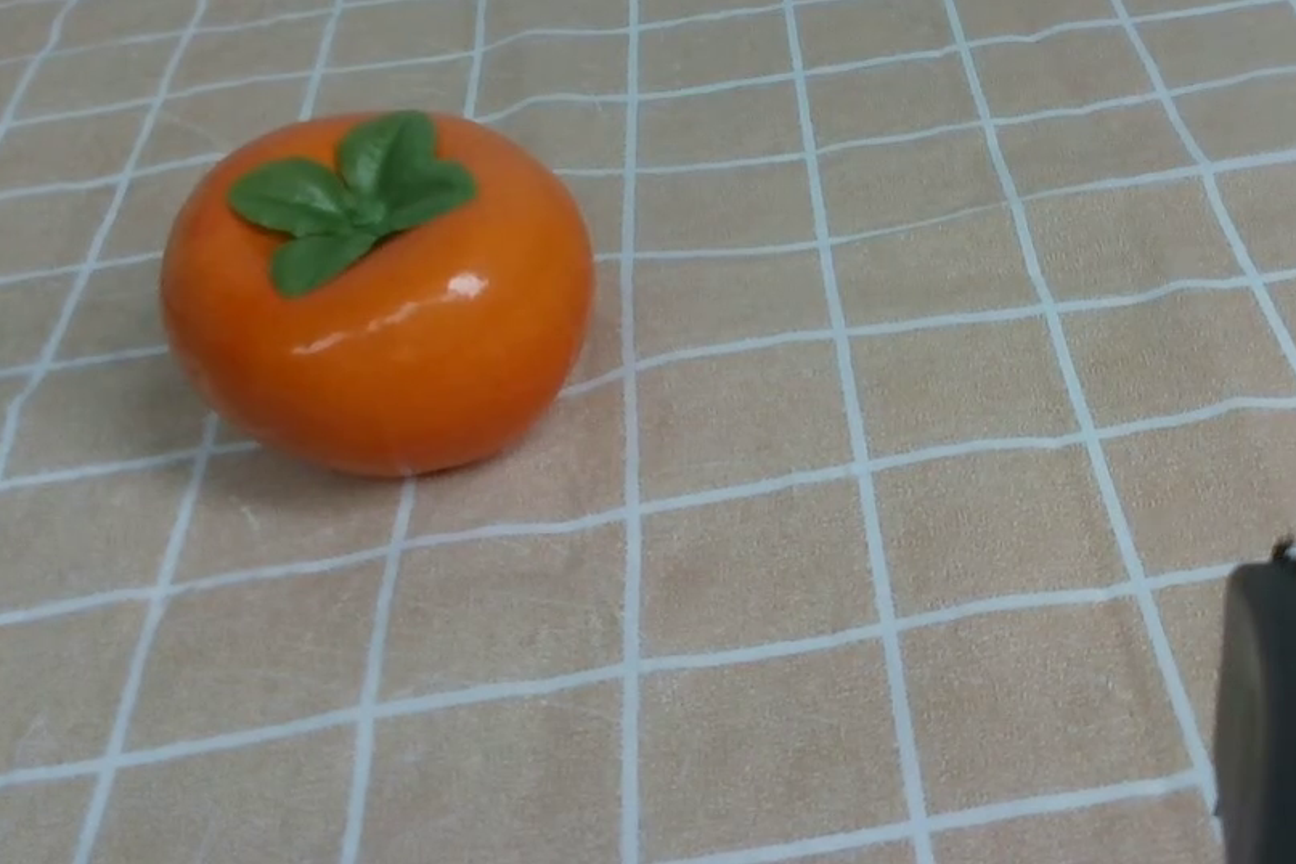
Is the width of the orange persimmon located at x=374, y=286 above 200 mm?
A: Yes
B: No
B
Distance of the orange persimmon located at x=374, y=286 from the lens?
A: 568 mm
B: 276 mm
B
